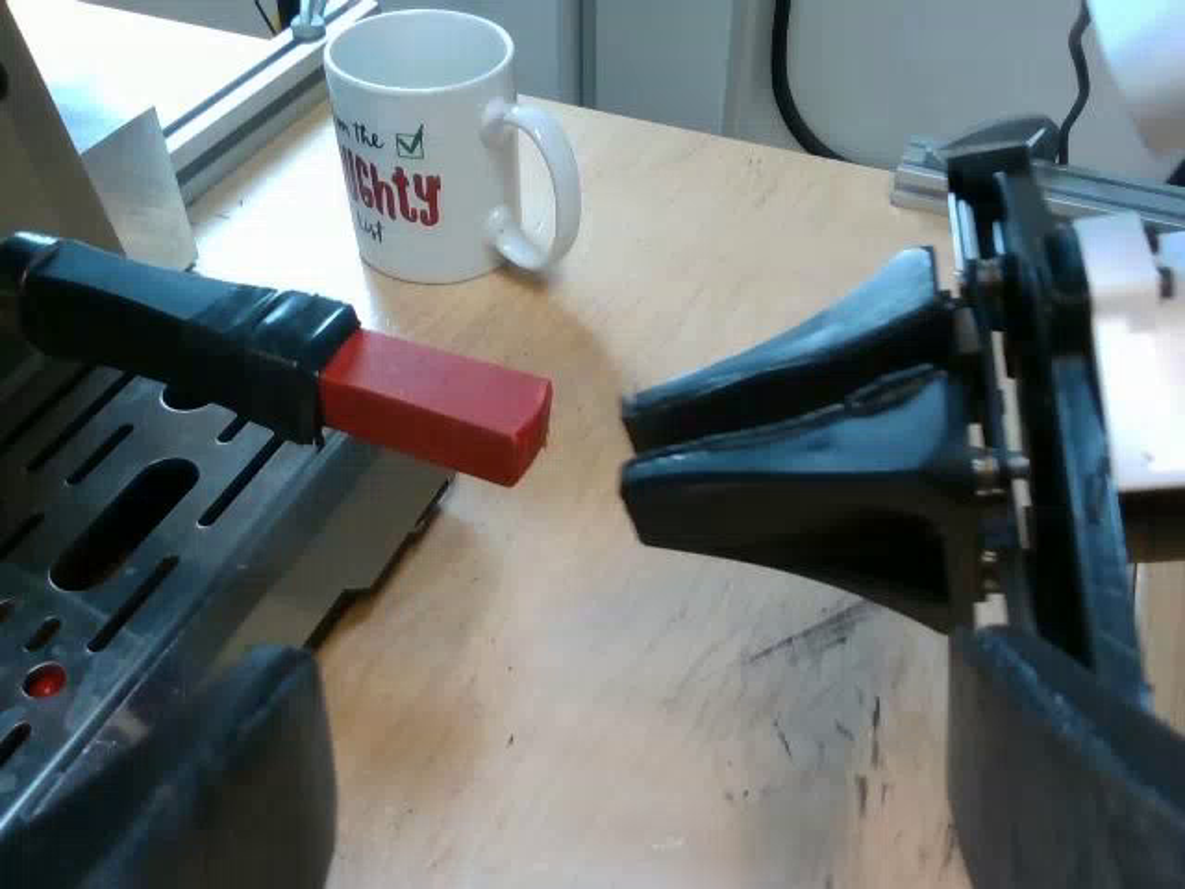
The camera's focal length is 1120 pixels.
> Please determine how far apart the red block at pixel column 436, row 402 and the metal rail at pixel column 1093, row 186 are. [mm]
Straight line: 455 millimetres.
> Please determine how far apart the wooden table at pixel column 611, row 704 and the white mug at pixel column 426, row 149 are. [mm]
Straight line: 251 millimetres.
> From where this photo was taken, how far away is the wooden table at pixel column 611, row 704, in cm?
Somewhere near 36.0 centimetres.
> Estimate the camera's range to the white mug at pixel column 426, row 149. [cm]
It's 47.3 centimetres away.
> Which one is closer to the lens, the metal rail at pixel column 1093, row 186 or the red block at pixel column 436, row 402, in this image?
The closer one is the red block.
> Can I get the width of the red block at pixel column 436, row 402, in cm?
It's about 2.4 centimetres across.
